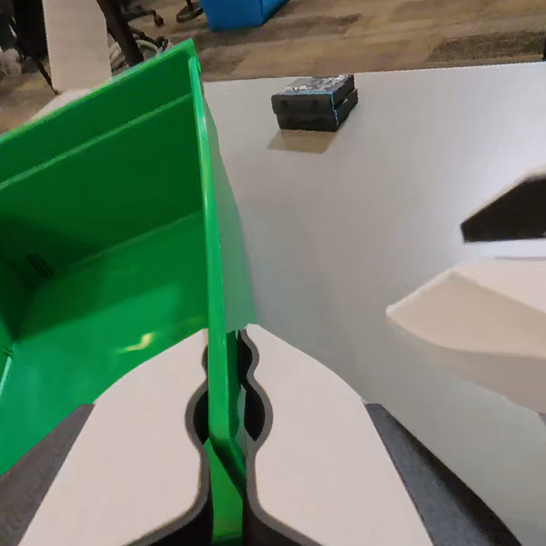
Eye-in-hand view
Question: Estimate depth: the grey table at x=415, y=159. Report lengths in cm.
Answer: 31.8cm

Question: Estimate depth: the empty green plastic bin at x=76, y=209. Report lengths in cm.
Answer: 32.5cm

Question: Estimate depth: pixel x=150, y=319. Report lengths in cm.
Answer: 27.4cm

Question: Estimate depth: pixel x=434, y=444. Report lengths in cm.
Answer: 17.7cm

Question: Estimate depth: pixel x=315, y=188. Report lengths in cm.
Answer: 33.0cm

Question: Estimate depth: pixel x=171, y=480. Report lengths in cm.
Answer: 6.9cm

